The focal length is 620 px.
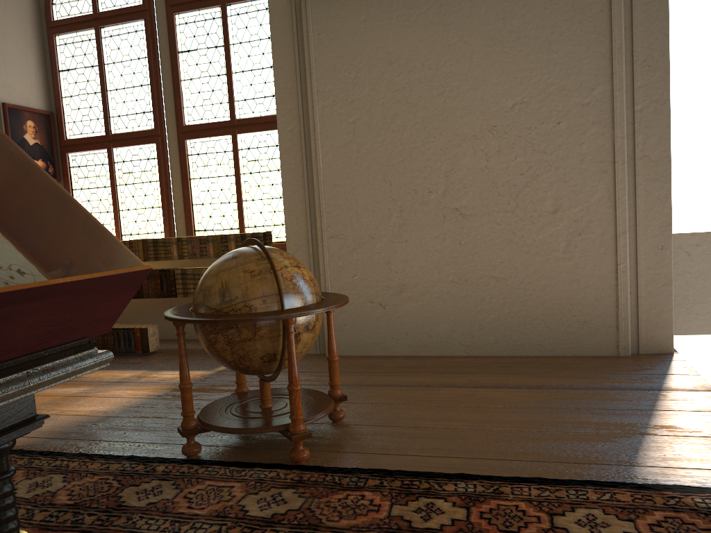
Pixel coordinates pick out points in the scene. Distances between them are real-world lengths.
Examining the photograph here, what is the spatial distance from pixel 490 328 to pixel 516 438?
2.45 metres

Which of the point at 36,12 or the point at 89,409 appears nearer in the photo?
the point at 89,409

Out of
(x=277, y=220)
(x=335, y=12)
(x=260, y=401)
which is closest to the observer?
(x=260, y=401)

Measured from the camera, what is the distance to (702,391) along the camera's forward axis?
15.9 feet

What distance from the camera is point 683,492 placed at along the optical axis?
316 centimetres

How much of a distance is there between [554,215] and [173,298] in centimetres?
525

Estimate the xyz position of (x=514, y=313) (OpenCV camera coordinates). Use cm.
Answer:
(165, 36, 638)

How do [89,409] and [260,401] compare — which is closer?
[260,401]

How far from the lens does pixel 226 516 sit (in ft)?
10.6

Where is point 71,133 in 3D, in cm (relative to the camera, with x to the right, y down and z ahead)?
(-406, -207, 879)

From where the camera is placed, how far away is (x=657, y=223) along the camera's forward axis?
6000mm

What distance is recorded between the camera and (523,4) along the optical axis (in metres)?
6.03

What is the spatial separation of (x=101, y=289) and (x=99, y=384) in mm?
5146

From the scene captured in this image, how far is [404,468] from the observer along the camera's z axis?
3.74 metres

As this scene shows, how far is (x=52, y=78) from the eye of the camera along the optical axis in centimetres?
873

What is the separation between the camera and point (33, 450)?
4.50m

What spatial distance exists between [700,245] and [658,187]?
1252 millimetres

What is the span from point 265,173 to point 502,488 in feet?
18.6

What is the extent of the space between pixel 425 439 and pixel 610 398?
5.40 ft

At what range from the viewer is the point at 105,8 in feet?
27.6

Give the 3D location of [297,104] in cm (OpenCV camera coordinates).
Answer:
(-65, -195, 688)

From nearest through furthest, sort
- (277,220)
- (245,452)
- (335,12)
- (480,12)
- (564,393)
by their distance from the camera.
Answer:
(245,452) < (564,393) < (480,12) < (335,12) < (277,220)
